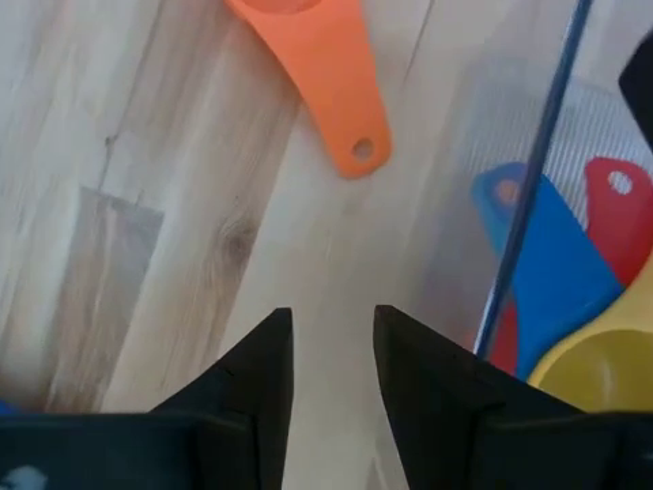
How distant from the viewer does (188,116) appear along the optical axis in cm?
20.2

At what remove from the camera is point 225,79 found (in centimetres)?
20.4

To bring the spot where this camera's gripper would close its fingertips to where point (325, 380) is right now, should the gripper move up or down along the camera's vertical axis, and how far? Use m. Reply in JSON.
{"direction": "down", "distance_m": 0.045}

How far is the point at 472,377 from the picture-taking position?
0.229ft

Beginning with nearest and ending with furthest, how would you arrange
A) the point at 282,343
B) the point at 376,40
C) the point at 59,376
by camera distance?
the point at 282,343 < the point at 59,376 < the point at 376,40

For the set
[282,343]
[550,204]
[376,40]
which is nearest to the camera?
[282,343]

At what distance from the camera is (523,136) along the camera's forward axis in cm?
22.7

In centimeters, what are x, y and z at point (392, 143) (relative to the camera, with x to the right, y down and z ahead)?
(3.1, -4.9, 21.7)

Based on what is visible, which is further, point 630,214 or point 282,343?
point 630,214

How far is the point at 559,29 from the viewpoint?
0.230 m

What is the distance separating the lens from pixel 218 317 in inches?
8.04

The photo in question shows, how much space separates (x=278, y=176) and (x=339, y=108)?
0.042 metres

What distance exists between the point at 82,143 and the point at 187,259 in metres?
0.072

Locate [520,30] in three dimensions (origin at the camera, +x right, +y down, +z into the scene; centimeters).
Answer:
(9.6, -10.7, 22.7)

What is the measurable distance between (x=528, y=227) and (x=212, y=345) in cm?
14.3

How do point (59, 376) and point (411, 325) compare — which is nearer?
point (411, 325)

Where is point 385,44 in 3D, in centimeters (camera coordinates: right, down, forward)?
(2.8, -9.7, 21.6)

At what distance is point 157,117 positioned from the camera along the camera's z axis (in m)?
0.199

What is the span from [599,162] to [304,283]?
0.441ft

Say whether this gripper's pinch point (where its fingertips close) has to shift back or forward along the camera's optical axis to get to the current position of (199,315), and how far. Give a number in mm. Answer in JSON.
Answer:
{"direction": "forward", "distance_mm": 93}

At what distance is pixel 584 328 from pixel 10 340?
0.238 m

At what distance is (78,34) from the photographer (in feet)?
0.635

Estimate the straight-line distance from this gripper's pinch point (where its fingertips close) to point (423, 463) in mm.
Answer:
40

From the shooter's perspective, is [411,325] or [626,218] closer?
[411,325]

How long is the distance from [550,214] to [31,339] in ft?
0.741

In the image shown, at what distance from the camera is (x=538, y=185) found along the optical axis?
17.4 centimetres

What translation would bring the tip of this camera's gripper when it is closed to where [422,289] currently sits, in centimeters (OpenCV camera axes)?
(4.5, 0.1, 11.0)
